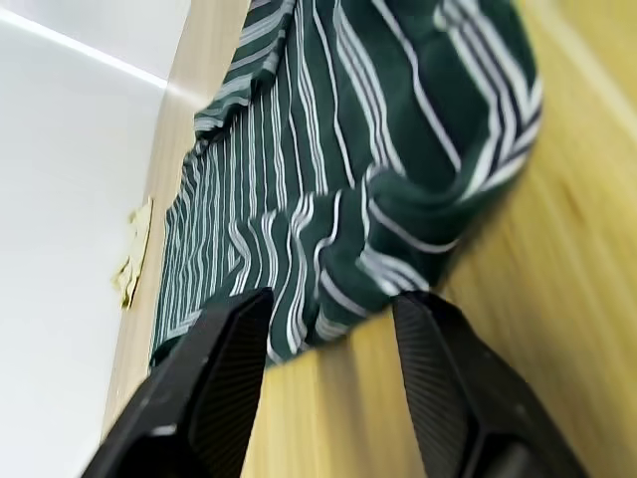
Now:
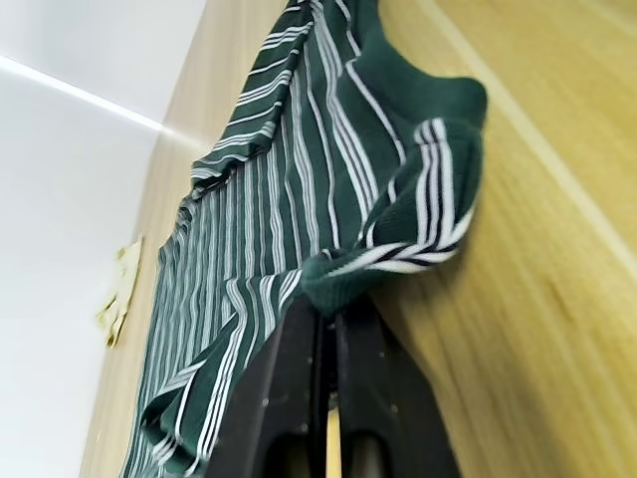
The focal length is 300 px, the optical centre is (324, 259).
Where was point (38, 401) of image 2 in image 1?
[62, 356]
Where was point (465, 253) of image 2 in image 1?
moved
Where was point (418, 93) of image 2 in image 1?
out of view
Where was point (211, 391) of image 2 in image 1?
hidden
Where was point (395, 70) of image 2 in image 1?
out of view
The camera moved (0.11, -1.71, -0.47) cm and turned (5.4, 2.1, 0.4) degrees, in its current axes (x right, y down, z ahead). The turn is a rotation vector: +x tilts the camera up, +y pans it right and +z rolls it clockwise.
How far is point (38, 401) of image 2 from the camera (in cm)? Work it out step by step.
In image 1: (62, 356)
Lens distortion: small
With the camera's turn undone = (62, 356) rotated by (-5.4, -2.1, -0.4) degrees = (32, 394)
Disparity in y = 394 - 401 = -7 px, too small to triangulate
Depth by eye ≈ 54.8 cm
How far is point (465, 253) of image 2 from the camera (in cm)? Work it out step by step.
In image 1: it moved, so can't triangulate
Depth by eye ≈ 8.1 cm
